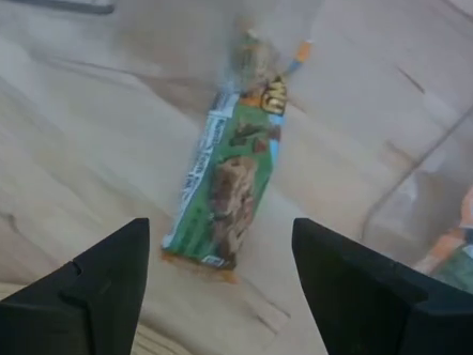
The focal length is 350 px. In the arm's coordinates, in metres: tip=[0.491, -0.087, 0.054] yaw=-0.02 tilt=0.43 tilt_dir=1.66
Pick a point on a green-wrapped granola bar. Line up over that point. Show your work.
Green-wrapped granola bar: pixel (232, 181)
Where the gripper would land: (219, 221)
Gap right in the image ≈ 0.006 m
Gap up in the image ≈ 0.018 m
Image right, in the arm's axes = (cos(yaw), sin(yaw)) = (cos(-0.02), sin(-0.02)) = (1.000, -0.020)
Image up, in the arm's axes = (-sin(yaw), cos(yaw)) = (0.020, 1.000)
Move = gap right * image right + gap up * image up = 0.006 * (1.000, -0.020) + 0.018 * (0.020, 1.000) = (0.006, 0.018) m
New position = tip + move = (0.491, -0.087) + (0.006, 0.018) = (0.497, -0.069) m
Distance to move = sqrt(0.006^2 + 0.018^2) = 0.019 m
Lined up before the move (within 0.02 m)? 0.019 < 0.02, so yes
